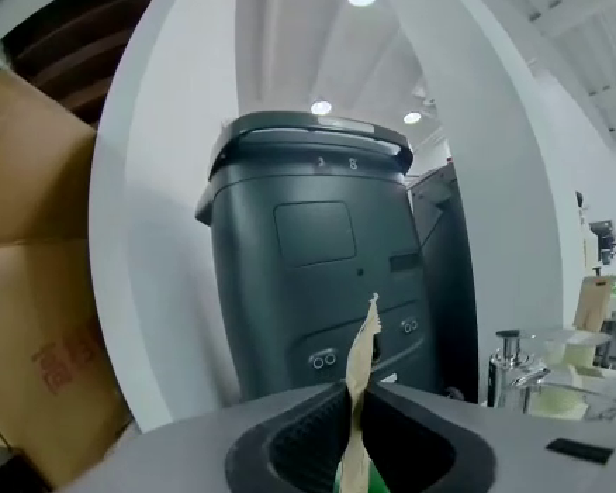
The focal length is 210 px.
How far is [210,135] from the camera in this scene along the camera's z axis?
113.3 centimetres

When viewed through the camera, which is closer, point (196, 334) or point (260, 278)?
point (260, 278)

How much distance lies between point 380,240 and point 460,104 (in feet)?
1.44

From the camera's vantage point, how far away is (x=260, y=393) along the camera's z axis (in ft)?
1.23

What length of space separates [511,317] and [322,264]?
471mm

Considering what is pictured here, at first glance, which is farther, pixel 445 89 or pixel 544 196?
pixel 445 89

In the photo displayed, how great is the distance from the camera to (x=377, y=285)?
455 millimetres

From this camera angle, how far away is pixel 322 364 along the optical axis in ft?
1.27

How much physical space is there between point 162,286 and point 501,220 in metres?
0.80

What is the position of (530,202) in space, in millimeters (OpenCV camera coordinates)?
(445, -111, 290)

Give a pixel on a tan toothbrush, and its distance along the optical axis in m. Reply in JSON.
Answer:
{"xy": [362, 355], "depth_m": 0.090}

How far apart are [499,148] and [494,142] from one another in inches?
0.85

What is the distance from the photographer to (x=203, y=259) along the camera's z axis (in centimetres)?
78.5

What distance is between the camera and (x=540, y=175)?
26.1 cm

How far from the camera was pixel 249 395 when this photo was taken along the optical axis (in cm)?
39.6

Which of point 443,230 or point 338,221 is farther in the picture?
point 443,230

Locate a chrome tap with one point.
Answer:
(518,371)

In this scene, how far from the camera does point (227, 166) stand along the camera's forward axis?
17.43 inches

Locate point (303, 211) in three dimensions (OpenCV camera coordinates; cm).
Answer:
(-1.1, -7.0, 43.7)
